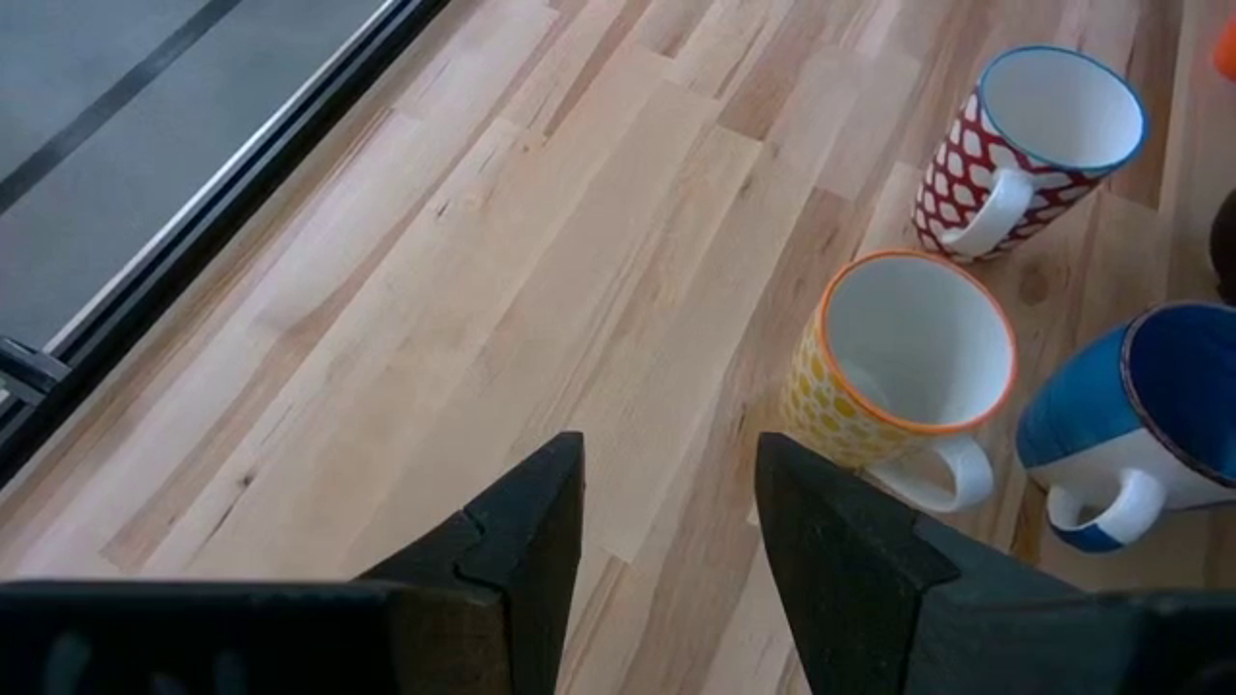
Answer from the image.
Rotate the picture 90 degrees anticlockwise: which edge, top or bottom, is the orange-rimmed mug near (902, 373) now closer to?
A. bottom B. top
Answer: B. top
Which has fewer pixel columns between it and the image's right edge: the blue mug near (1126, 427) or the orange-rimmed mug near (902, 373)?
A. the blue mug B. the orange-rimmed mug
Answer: A. the blue mug
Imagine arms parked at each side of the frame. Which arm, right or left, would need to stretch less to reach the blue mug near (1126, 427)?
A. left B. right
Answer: B. right
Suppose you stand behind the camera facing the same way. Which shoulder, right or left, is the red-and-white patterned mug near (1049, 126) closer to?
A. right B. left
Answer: A. right
